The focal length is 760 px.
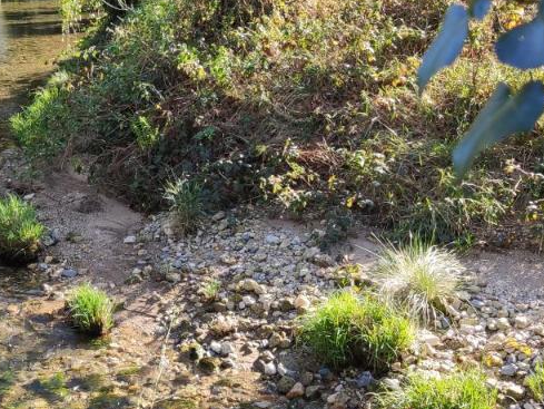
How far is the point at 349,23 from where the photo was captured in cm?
937

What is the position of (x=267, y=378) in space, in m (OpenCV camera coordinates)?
(-0.06, 1.26, 5.89)

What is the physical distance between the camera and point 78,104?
9.90 m

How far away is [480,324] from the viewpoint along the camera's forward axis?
20.3 feet

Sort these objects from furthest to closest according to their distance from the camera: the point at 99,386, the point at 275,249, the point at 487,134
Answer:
the point at 275,249, the point at 99,386, the point at 487,134

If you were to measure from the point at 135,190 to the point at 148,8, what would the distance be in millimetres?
3311

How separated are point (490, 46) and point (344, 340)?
4847mm

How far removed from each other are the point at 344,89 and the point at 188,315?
3.16 meters

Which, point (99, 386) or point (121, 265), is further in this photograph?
point (121, 265)

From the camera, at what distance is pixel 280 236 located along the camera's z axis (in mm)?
7488

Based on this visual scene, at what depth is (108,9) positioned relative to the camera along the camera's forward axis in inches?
500

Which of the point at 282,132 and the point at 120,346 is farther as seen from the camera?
the point at 282,132

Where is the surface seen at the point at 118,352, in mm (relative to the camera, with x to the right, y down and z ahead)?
(-1245, 1193, 6199)

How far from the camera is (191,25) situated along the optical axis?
10204 mm

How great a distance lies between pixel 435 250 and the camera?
6.68 metres

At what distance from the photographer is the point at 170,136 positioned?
8.79 meters

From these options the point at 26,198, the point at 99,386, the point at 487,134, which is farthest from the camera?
the point at 26,198

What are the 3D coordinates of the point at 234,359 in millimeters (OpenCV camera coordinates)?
(-316, 1181, 6105)

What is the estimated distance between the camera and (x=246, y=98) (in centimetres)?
861

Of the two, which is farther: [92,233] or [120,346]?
[92,233]

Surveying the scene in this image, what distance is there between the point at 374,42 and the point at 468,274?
128 inches

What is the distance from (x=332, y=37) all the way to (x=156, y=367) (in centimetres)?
478

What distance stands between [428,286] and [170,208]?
3246mm
